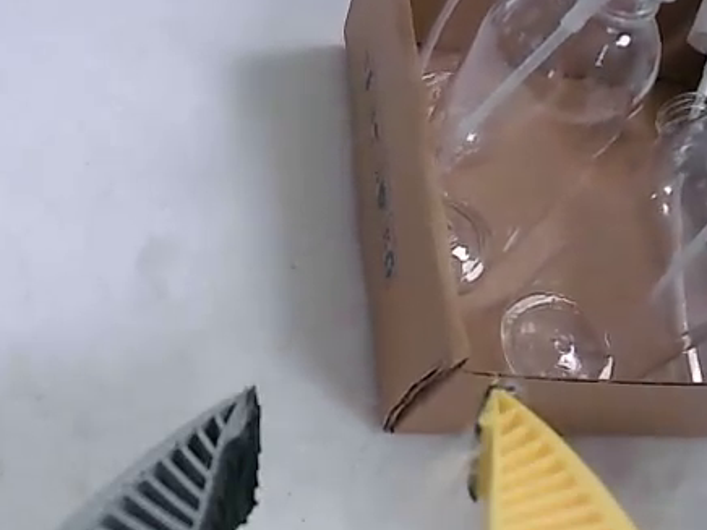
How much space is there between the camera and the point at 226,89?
0.262m

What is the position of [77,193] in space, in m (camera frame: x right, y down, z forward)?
(-0.086, -0.022, 0.226)

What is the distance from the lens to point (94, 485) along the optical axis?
0.180 meters

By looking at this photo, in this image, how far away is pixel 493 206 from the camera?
256 mm

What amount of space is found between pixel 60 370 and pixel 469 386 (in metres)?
0.109

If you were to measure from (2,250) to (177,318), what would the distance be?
5.5cm

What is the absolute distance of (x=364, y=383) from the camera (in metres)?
0.210

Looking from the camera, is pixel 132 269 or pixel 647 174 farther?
pixel 647 174

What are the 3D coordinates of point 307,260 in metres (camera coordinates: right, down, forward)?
(-0.015, -0.002, 0.230)

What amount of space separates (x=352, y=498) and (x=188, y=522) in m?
0.103

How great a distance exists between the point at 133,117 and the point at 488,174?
0.124 m

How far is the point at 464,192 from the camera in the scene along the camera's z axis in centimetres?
25.5

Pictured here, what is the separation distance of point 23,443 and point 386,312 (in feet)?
0.337

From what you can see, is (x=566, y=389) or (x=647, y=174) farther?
(x=647, y=174)

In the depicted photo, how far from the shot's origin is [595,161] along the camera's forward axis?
0.913 feet

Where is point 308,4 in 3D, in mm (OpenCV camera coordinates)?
(-18, -103, 296)

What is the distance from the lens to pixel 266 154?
250 millimetres

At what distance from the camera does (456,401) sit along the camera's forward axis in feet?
0.598

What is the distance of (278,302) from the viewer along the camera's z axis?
0.219 m

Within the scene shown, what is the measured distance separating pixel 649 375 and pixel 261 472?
12.6 centimetres
